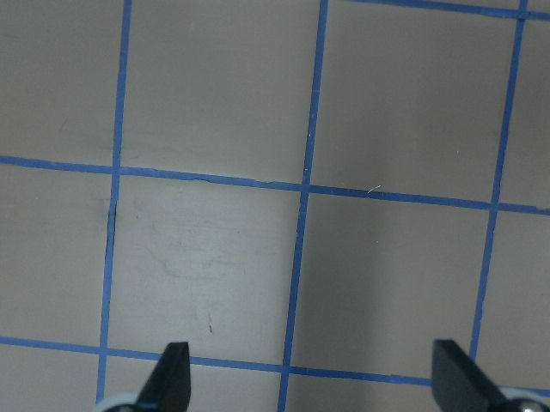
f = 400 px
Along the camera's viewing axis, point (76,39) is 49.0 centimeters out.
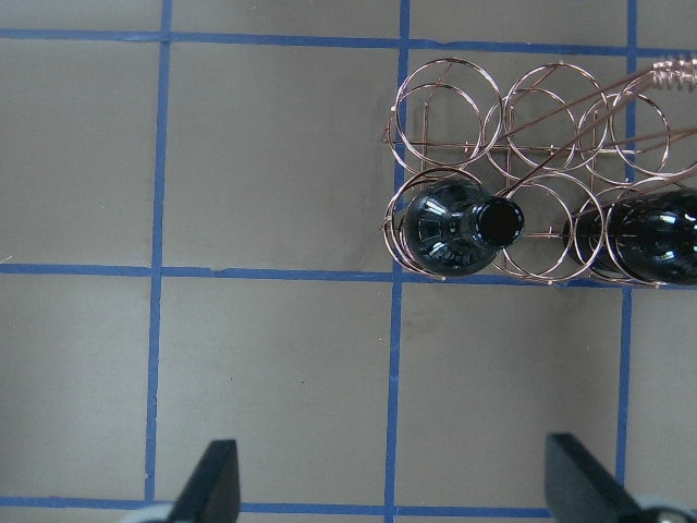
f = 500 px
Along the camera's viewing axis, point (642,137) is 49.6 centimeters out.
